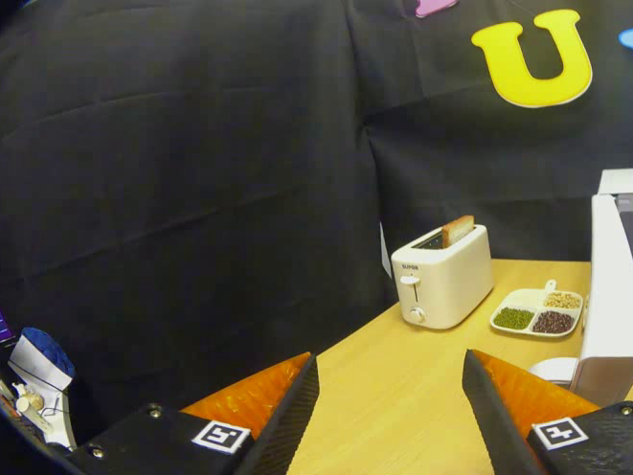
depth to the light wooden table at (394, 414):
33.5 centimeters
the point at (182, 111) depth:
68.7 centimeters
the point at (590, 426) or the point at (446, 237) nearer camera:
The point at (590, 426)
Distance (the light wooden table at (394, 414), the point at (407, 213)):
78.4 centimeters
the point at (527, 92) camera range:
58.2 centimeters
camera depth of the point at (321, 286):
91.8 centimeters
